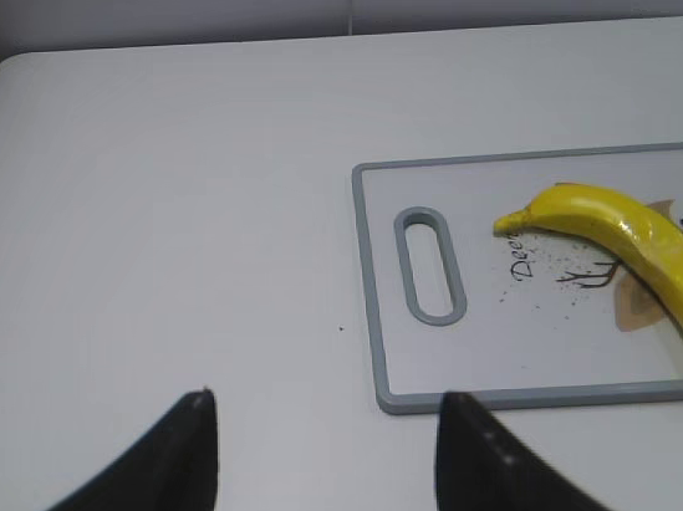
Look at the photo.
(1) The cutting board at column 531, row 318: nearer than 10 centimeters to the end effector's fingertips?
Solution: no
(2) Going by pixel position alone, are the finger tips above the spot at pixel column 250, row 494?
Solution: yes
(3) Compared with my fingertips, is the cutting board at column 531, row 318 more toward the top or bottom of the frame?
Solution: top
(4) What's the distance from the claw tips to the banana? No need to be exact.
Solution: 37 centimeters
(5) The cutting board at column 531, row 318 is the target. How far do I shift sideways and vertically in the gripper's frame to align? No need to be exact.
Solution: right by 14 centimeters and down by 10 centimeters
